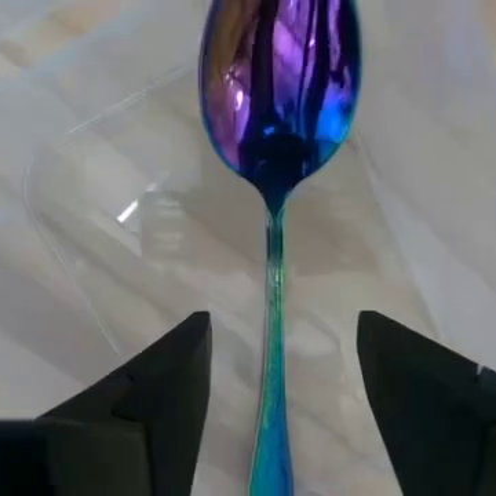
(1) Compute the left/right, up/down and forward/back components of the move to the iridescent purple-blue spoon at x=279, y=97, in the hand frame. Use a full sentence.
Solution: The three-part move needed to put the fingertips on the iridescent purple-blue spoon at x=279, y=97 is 0.3 cm left, 5.3 cm up and 2.5 cm forward.
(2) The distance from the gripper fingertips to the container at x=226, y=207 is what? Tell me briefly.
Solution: Distance from the fingertips to the container at x=226, y=207: 6.9 cm.
